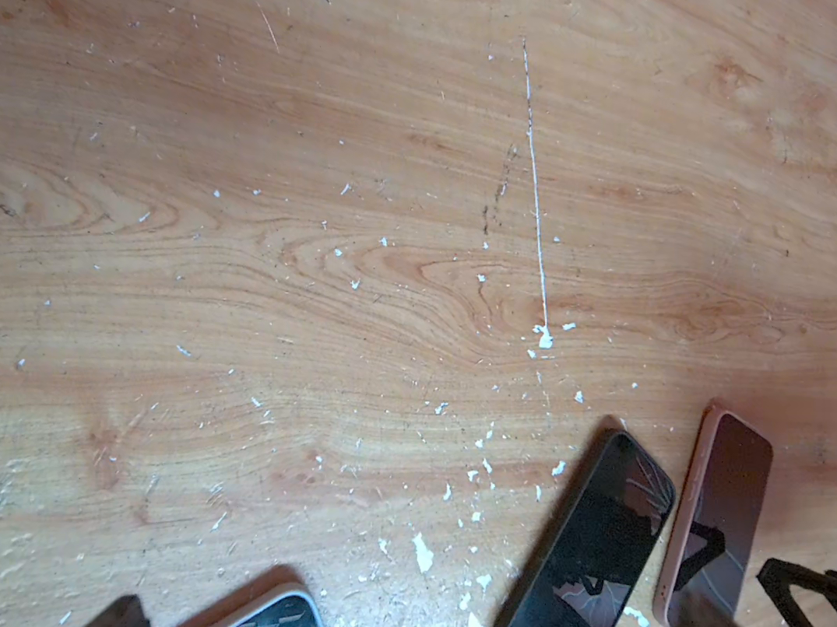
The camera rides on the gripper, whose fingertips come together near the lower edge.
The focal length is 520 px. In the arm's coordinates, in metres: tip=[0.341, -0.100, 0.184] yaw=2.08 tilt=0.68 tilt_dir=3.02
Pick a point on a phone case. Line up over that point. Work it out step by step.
Phone case: at (257, 607)
Spot straight below the gripper: (239, 463)
Offset right in the image ≈ 0.008 m
Offset up in the image ≈ -0.060 m
Image right, in the arm's axes = (cos(yaw), sin(yaw)) = (cos(2.08), sin(2.08)) = (-0.487, 0.873)
Image up, in the arm's axes = (-sin(yaw), cos(yaw)) = (-0.873, -0.487)
Move = offset right · image right + offset up · image up = 0.008 · (-0.487, 0.873) + (-0.060) · (-0.873, -0.487) = (0.048, 0.036) m
New position = tip + move = (0.341, -0.100) + (0.048, 0.036) = (0.389, -0.064) m
Distance to move = √(0.048² + 0.036²) = 0.060 m
Lined up already (within 0.02 m)? 0.060 ≥ 0.02, so no
